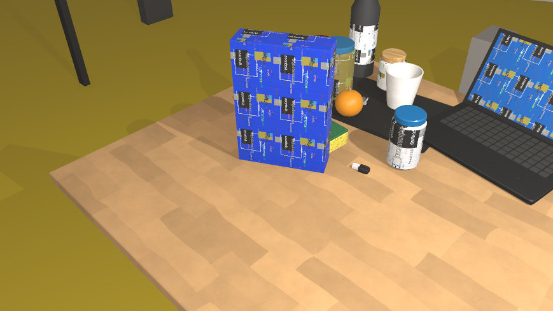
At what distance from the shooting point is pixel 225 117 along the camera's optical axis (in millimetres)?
1176

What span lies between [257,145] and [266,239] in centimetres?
23.0

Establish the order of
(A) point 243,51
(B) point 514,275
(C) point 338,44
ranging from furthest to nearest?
1. (C) point 338,44
2. (A) point 243,51
3. (B) point 514,275

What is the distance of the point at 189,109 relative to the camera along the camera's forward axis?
1.212 metres

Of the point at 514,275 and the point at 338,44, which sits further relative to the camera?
the point at 338,44

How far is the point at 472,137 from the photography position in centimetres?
106.9

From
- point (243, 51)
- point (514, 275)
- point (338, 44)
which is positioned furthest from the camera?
point (338, 44)

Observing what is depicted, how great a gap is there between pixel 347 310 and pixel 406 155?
0.375m

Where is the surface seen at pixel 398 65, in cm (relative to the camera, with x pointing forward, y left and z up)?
(119.1, -30.6, 22.6)

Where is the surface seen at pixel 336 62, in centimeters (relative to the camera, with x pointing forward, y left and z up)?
(116.1, -14.7, 22.8)

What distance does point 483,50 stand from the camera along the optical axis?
2.180 meters

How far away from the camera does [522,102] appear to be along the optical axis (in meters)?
1.088

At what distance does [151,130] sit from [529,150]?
0.858m

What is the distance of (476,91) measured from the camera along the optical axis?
1.168 metres

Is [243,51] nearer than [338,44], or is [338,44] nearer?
[243,51]

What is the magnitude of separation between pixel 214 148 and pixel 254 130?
13.8cm

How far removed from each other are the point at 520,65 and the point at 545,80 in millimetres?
66

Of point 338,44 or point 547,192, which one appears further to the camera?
point 338,44

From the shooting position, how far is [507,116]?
1.113m

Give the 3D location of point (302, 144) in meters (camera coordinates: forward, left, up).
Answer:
(0.966, -0.053, 0.023)

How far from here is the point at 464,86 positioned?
2.328 metres

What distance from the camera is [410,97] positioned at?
1.161m

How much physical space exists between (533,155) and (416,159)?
0.260 meters
